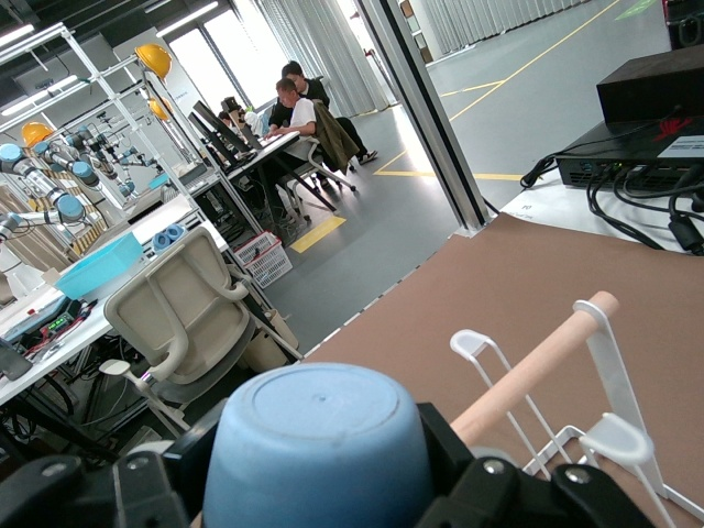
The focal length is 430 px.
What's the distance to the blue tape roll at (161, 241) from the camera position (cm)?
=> 197.8 cm.
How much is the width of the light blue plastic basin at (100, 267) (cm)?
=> 13.7 cm.
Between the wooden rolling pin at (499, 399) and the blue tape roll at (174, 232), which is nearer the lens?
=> The wooden rolling pin.
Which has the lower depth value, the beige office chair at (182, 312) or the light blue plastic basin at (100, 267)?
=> The beige office chair.
